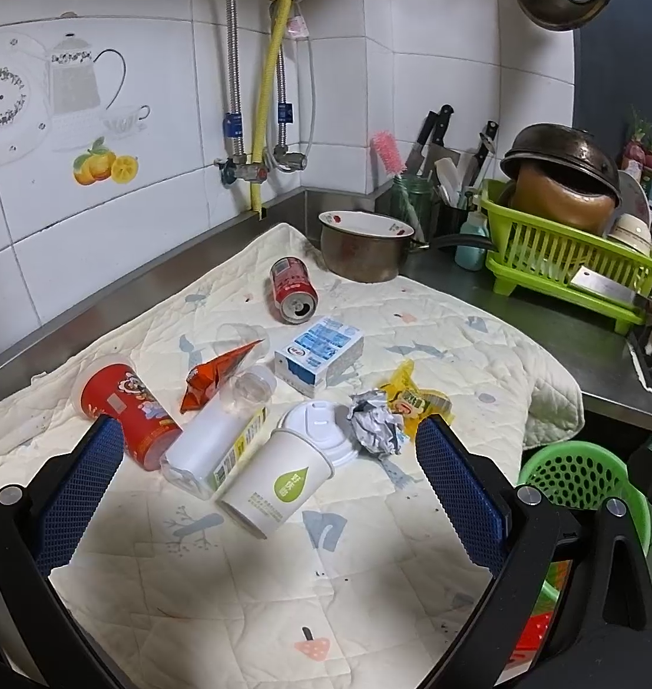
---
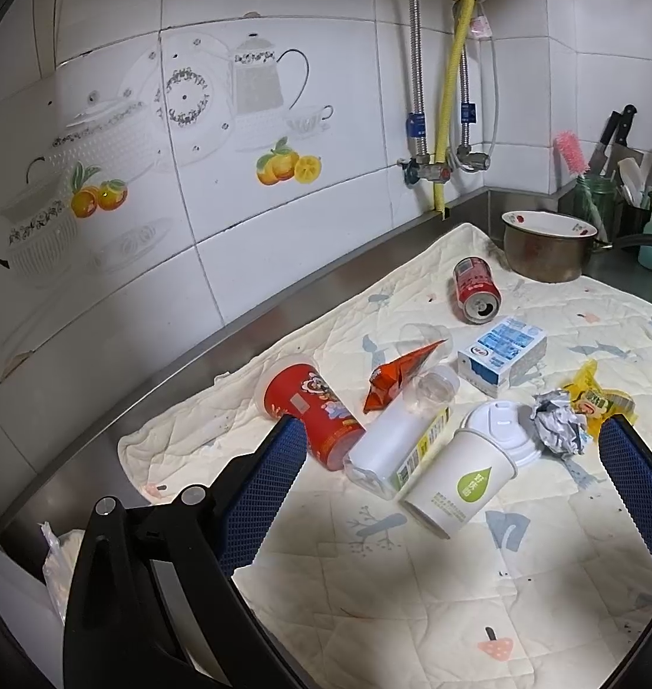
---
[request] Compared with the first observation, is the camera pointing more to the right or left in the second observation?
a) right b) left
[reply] b) left
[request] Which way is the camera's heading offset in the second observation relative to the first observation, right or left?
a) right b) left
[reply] b) left
